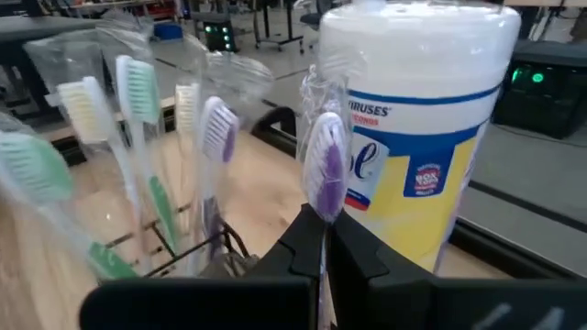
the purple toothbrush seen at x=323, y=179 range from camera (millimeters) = 87
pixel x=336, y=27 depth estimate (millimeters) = 156
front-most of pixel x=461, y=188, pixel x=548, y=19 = pixel x=461, y=188
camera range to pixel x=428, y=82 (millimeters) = 136
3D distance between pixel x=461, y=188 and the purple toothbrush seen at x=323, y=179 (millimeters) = 137
